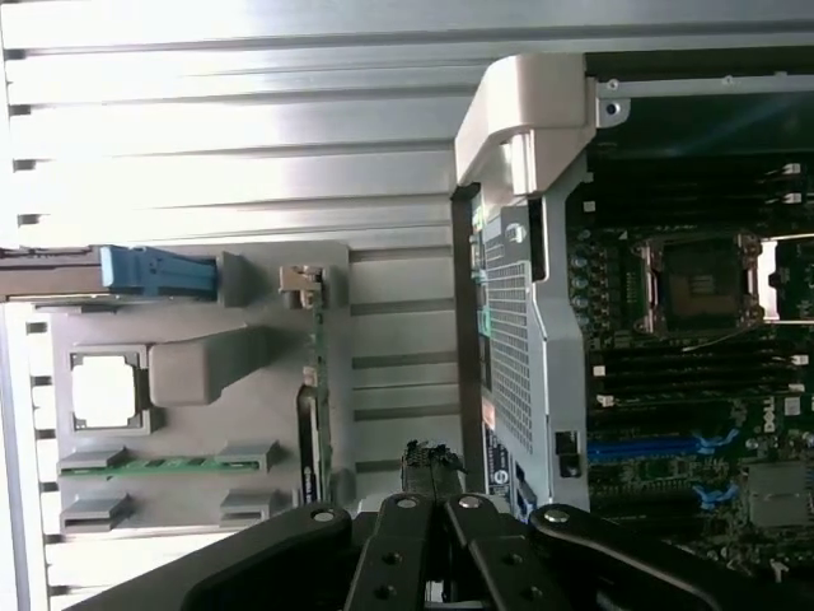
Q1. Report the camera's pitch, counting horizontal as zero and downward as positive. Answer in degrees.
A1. 88°

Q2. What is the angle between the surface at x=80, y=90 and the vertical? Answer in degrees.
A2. 90°

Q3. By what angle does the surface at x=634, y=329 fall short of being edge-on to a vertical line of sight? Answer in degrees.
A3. 88°

